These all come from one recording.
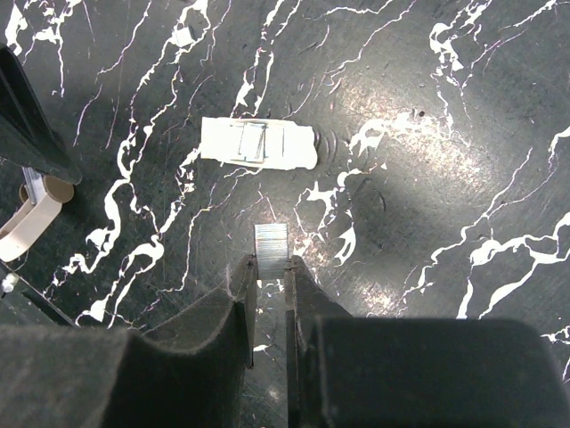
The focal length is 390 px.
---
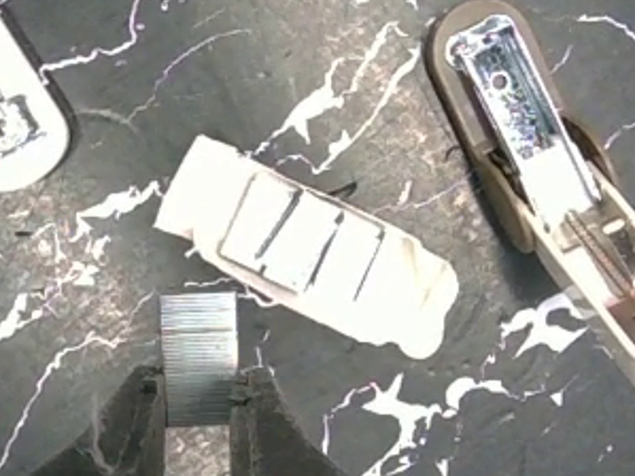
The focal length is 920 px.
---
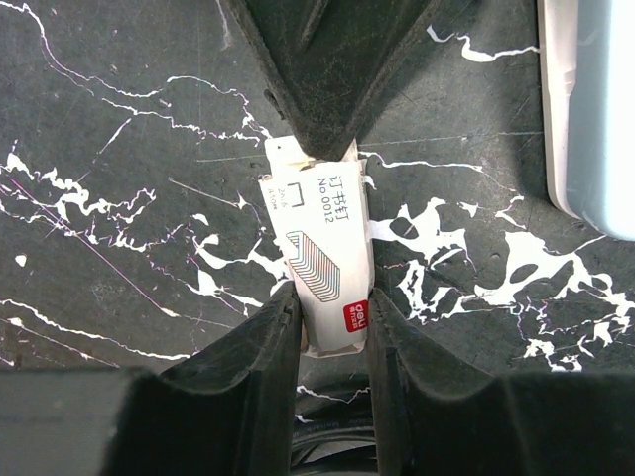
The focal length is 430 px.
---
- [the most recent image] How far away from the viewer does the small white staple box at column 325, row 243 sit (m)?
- roughly 0.125 m
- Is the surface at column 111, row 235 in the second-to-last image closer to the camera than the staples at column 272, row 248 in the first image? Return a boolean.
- false
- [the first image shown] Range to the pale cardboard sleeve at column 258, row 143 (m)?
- roughly 0.258 m
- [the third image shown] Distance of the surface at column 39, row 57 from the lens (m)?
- roughly 0.150 m
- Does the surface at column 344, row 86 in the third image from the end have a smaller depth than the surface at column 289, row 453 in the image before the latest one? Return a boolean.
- false
